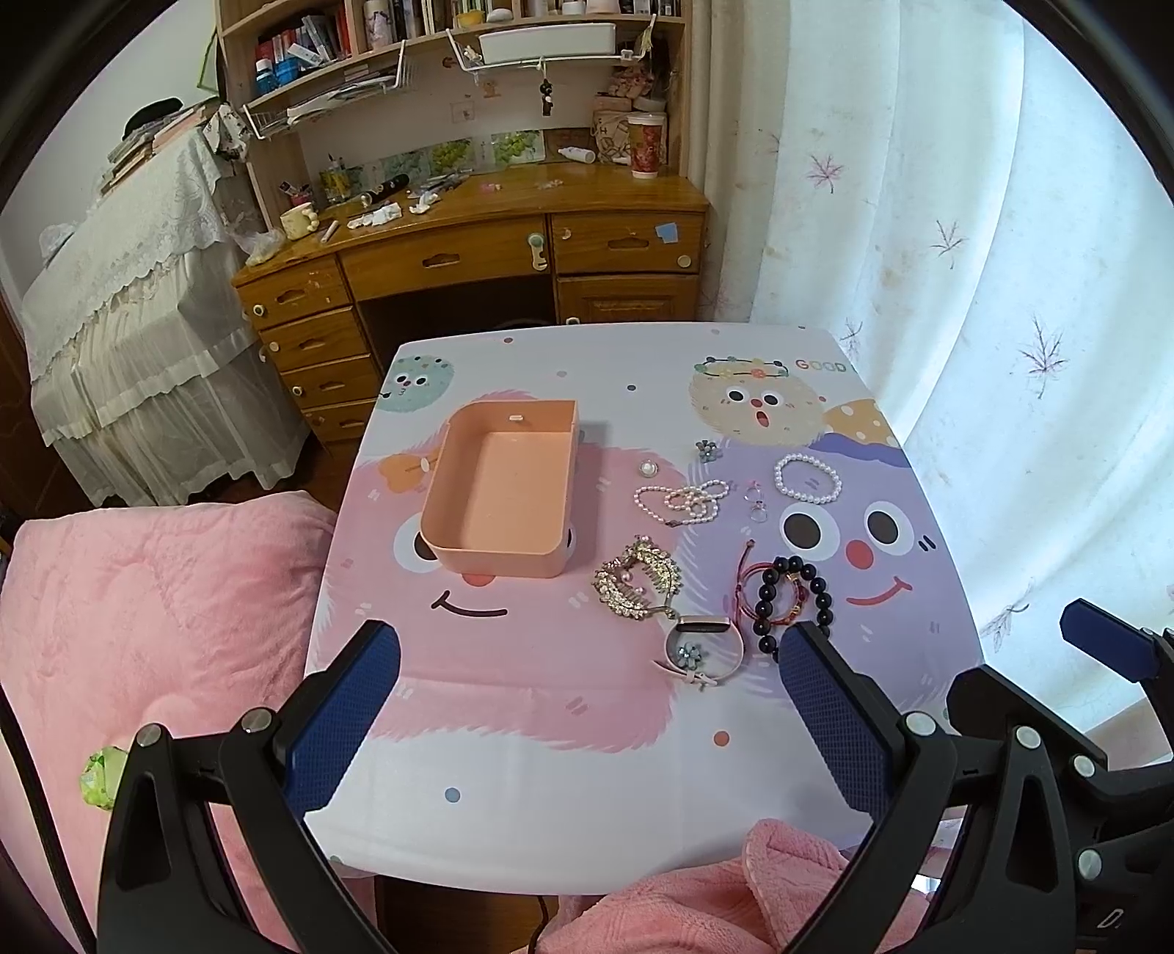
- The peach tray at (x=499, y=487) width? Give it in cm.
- Looks like 13.7 cm.
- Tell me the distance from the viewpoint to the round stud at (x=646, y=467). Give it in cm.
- Looks like 45.7 cm.
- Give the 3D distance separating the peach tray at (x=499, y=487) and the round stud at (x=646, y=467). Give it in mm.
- Around 151 mm.
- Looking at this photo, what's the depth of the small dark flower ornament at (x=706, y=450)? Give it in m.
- 0.456 m.
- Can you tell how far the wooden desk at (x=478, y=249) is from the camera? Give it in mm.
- It's 862 mm away.
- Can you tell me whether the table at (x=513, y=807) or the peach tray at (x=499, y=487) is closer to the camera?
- It's the table.
